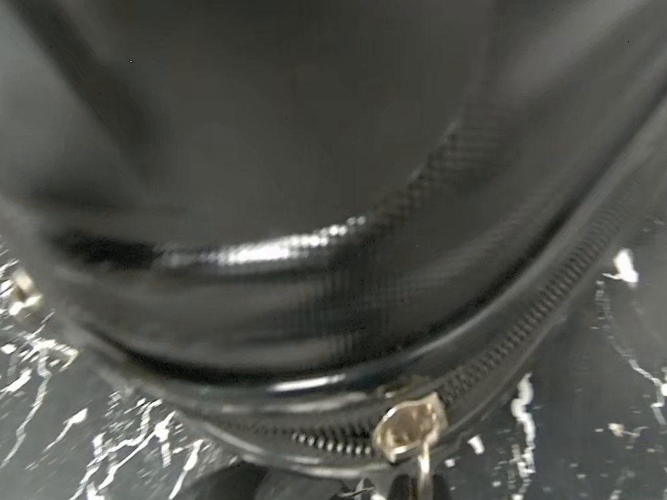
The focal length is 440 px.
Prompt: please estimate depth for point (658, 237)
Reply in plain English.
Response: Relative to the camera, point (658, 237) sits at a depth of 7.8 inches.

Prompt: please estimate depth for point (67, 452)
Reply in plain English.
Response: Relative to the camera, point (67, 452) sits at a depth of 8.9 inches.

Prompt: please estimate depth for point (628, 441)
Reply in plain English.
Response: Relative to the camera, point (628, 441) sits at a depth of 6.2 inches.

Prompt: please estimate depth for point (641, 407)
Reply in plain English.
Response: Relative to the camera, point (641, 407) sits at a depth of 6.4 inches.

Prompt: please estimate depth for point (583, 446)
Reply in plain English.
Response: Relative to the camera, point (583, 446) sits at a depth of 6.4 inches.

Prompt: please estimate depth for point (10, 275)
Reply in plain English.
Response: Relative to the camera, point (10, 275) sits at a depth of 11.7 inches.

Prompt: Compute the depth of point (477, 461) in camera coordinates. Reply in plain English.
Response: In this image, the depth of point (477, 461) is roughly 6.7 inches.

